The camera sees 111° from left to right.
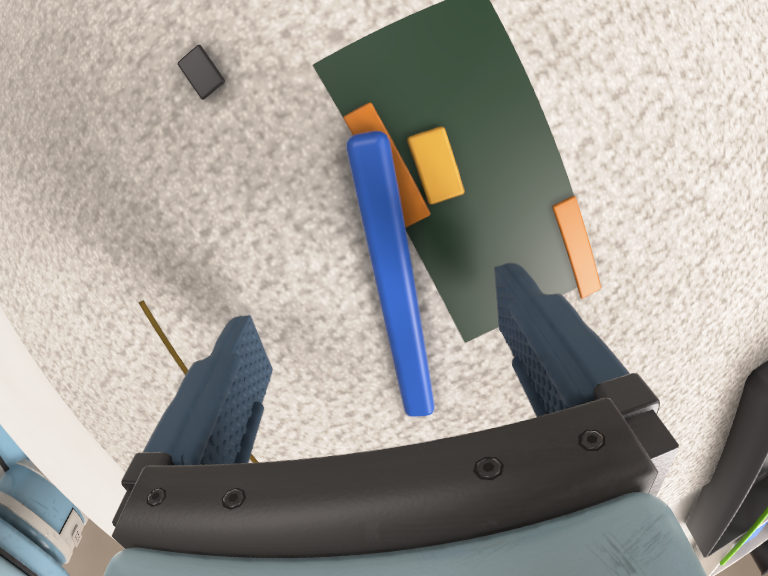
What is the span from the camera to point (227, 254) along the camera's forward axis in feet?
0.525

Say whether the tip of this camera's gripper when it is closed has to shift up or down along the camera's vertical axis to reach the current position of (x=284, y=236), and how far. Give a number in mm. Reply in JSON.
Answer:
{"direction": "up", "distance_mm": 34}

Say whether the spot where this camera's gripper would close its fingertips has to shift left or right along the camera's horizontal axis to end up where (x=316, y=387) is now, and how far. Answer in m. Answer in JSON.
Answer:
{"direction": "left", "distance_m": 0.031}

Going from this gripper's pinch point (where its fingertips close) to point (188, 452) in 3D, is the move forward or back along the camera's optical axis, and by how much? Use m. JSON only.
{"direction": "back", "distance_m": 0.068}

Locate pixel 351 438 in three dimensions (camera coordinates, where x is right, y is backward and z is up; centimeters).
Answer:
(-1.8, -20.8, -8.3)

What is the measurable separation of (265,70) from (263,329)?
0.112m

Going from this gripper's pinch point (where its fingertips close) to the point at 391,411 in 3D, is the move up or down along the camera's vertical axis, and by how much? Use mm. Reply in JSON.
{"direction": "down", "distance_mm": 51}

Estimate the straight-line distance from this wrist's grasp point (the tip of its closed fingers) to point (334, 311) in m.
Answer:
0.028

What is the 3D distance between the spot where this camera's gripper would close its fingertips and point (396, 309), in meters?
0.014

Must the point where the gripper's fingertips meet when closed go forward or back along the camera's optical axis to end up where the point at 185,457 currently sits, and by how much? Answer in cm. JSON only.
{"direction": "back", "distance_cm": 6.9}

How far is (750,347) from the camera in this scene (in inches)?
7.79

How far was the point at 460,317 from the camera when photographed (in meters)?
0.176

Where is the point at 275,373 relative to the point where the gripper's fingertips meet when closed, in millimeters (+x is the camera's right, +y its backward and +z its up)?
(-50, -34, -29)

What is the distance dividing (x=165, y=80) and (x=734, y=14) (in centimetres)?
27.2

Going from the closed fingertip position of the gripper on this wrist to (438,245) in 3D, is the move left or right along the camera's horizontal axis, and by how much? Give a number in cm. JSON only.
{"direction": "right", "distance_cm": 2.5}

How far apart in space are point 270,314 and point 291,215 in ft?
0.155

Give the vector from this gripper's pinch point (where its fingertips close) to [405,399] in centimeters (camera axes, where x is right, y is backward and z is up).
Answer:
(1.4, -3.7, -4.2)

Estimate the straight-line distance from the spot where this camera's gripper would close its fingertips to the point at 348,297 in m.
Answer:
0.023

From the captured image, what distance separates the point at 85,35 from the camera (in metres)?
0.113

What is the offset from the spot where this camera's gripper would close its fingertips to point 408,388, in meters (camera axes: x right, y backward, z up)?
(0.015, -0.032, -0.035)
